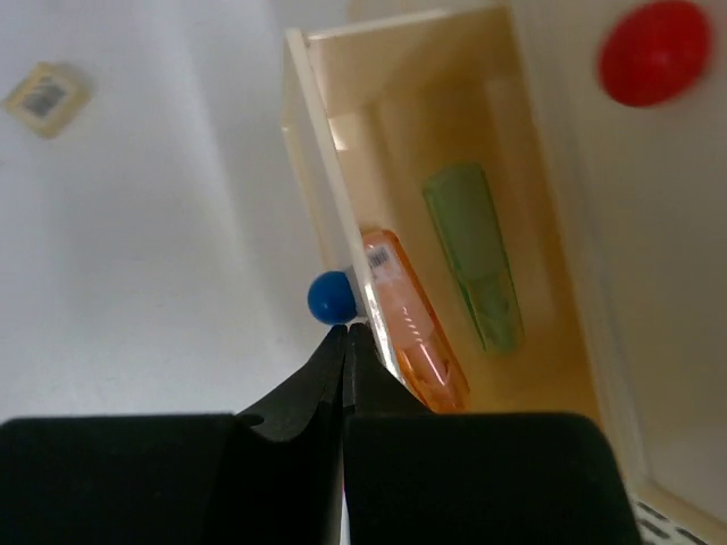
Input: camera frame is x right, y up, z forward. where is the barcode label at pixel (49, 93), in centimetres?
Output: (-16.2, 9.3, 22.8)
